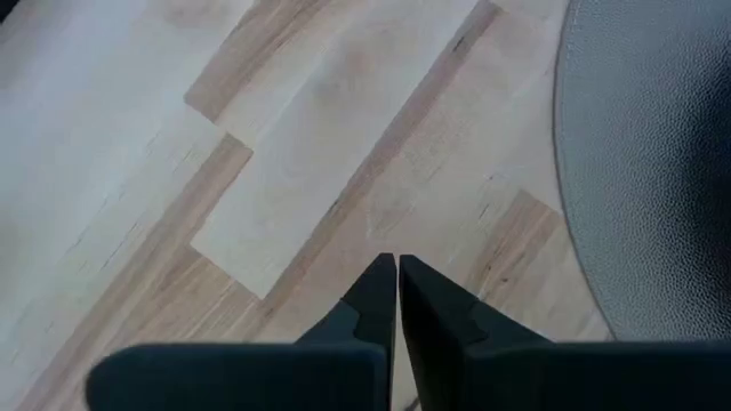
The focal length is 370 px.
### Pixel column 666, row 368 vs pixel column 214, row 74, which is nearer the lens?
pixel column 666, row 368

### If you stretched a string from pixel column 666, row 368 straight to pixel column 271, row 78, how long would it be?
17.4 centimetres

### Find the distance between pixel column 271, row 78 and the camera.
17.3 centimetres

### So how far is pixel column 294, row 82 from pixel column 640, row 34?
16.1 centimetres

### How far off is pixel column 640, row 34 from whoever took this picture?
16.8 centimetres

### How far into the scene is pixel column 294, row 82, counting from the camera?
17.2 centimetres

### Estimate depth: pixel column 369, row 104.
17.0 centimetres

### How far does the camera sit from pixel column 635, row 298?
16.1 centimetres

